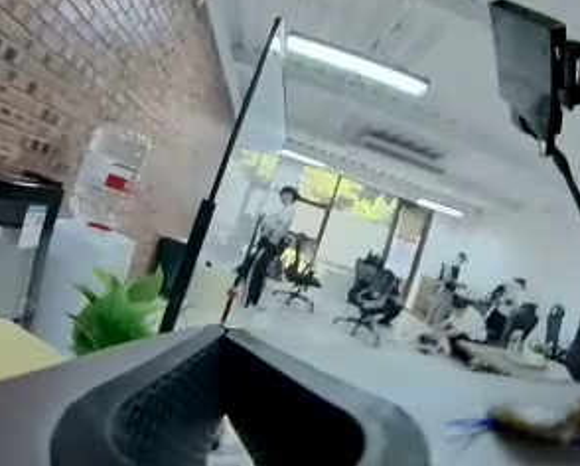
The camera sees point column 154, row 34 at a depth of 1.395 metres.
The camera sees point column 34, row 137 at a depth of 0.860 metres.
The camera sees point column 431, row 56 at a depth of 2.362 metres.
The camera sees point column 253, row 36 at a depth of 2.930 metres.
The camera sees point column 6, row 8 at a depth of 0.484 metres.
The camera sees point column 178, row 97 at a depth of 2.123 metres.
